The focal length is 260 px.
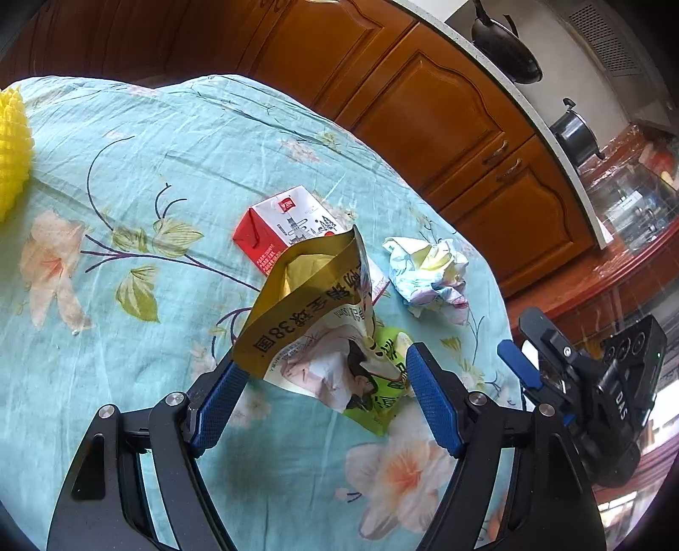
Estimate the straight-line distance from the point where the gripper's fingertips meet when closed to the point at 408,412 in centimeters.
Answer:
8.4

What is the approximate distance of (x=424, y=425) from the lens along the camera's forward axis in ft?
0.518

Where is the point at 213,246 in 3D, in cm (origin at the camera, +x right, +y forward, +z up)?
(-6.5, 14.0, 1.8)

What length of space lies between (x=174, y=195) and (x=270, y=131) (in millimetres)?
130

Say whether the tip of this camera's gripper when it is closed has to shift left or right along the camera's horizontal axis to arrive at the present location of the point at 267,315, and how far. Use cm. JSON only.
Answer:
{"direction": "left", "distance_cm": 1.9}

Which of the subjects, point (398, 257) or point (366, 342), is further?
point (398, 257)

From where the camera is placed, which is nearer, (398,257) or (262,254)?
(262,254)

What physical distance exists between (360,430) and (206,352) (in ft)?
0.315

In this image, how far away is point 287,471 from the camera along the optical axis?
103 mm

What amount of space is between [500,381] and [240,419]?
27.7 cm

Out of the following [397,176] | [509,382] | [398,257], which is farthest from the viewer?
[397,176]

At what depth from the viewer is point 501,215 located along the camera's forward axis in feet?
2.264

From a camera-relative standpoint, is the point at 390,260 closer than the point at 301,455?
No

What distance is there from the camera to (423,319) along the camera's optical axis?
20.8cm

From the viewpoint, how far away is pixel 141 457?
71mm

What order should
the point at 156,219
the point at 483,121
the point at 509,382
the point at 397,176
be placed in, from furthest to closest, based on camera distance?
the point at 483,121 → the point at 397,176 → the point at 509,382 → the point at 156,219

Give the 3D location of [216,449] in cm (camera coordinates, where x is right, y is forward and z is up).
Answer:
(-5.0, 9.2, -7.7)

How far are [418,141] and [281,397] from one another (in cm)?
78.2

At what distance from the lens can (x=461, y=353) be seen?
219mm

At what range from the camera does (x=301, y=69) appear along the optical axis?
64.8 cm

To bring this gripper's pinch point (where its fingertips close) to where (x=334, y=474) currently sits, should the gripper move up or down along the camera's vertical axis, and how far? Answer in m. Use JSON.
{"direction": "down", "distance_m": 0.071}

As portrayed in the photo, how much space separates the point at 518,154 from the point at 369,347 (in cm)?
79.1

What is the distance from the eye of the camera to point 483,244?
0.782 m

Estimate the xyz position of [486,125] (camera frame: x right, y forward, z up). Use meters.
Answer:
(0.450, 0.541, 0.431)

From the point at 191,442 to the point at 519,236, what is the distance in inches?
37.63

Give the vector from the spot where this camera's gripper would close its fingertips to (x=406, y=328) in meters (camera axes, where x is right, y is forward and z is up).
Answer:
(0.061, 0.061, -0.004)

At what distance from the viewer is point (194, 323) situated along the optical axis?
0.115m
